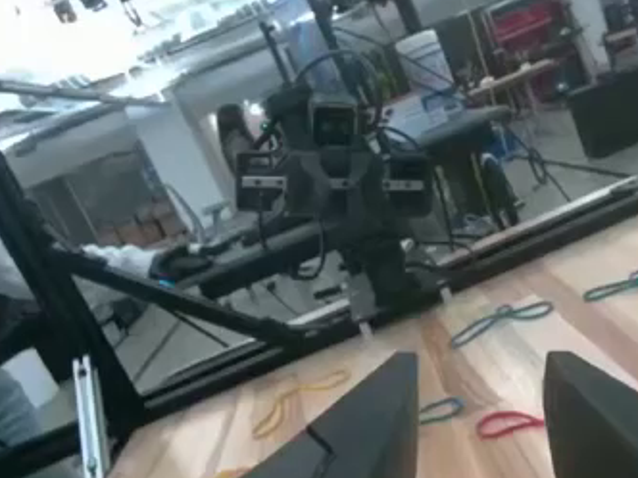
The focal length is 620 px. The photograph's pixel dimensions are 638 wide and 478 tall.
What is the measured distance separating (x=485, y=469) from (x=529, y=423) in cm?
5.3

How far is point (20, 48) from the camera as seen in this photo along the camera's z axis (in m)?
4.035

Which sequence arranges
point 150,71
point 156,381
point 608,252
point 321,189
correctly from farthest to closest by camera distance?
1. point 150,71
2. point 156,381
3. point 608,252
4. point 321,189

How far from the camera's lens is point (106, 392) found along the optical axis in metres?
0.783

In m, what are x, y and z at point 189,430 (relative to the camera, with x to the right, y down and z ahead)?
(-0.140, 0.213, 0.713)

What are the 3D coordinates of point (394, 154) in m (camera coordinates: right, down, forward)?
(0.077, -0.083, 0.617)

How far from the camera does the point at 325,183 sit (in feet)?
1.903

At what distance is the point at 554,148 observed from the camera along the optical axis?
4252mm

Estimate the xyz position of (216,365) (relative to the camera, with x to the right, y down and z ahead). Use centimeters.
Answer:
(-12.8, 16.4, 83.1)

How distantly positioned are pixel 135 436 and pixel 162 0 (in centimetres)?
349.7

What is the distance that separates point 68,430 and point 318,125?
50.1cm

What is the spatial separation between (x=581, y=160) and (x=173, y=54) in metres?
2.753

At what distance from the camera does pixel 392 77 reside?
148.4cm

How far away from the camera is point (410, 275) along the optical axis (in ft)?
2.470

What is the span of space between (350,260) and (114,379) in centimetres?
31.5

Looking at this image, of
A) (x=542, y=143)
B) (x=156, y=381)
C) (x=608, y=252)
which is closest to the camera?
(x=608, y=252)

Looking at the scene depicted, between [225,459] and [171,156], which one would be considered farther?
[171,156]

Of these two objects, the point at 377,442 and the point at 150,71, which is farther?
the point at 150,71

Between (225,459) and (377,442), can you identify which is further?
(225,459)

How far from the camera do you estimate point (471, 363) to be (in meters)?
0.558

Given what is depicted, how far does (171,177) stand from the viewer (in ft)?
13.292

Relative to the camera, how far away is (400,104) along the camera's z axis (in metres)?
1.420

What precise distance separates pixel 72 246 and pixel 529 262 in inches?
21.37
